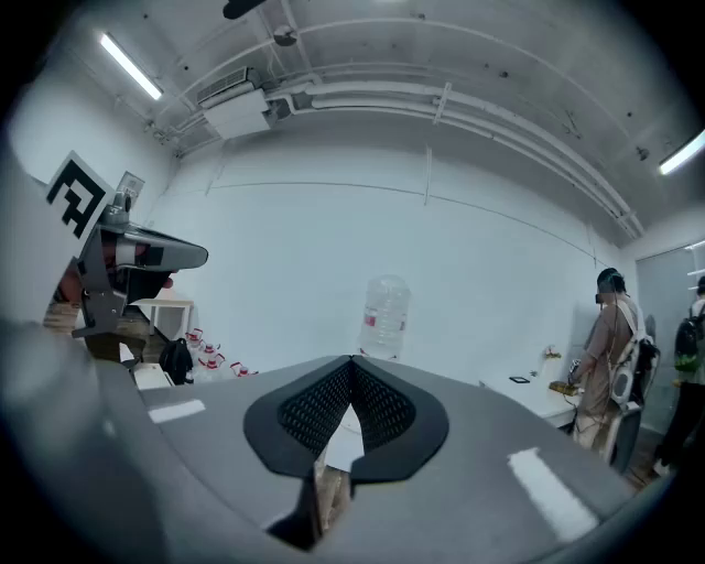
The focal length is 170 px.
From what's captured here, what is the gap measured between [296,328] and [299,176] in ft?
4.417

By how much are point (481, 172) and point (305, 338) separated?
213.5 cm

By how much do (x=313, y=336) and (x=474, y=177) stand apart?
193.3 centimetres

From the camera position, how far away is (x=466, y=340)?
3.345ft

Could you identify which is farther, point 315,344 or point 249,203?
point 249,203

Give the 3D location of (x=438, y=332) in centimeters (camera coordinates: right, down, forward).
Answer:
(60.3, 38.8, 105.6)

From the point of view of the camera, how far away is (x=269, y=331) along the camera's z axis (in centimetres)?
119.9

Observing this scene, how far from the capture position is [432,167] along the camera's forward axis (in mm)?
1245

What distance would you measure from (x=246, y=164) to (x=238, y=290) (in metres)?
1.474

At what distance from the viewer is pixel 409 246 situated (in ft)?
3.843

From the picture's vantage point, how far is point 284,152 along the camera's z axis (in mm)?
1475

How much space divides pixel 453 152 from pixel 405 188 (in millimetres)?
726

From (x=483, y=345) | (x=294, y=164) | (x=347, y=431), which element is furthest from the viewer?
(x=294, y=164)

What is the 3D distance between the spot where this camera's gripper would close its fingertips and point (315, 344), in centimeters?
115.4

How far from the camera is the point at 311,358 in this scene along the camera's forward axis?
112.9cm

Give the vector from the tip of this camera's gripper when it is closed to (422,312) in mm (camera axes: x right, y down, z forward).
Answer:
(492, 194, 986)

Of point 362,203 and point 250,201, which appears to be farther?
point 250,201

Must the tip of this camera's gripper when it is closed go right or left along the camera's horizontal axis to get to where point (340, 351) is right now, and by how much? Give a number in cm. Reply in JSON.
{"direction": "left", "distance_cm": 7.6}

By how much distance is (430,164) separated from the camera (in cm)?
125.3

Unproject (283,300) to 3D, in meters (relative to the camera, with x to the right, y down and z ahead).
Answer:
(-0.532, 0.181, 1.223)

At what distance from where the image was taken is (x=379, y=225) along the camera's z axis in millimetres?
1221

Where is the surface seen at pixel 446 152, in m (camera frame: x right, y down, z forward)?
(0.904, -1.195, 1.255)

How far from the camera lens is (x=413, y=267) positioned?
1.146 meters

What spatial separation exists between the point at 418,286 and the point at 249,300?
133.8 cm

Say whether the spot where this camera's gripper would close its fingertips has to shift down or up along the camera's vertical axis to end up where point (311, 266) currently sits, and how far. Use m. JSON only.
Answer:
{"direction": "up", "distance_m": 0.134}

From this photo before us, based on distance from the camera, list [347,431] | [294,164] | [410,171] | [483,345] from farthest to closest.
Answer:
[294,164] → [410,171] → [483,345] → [347,431]

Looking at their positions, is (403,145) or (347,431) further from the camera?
(403,145)
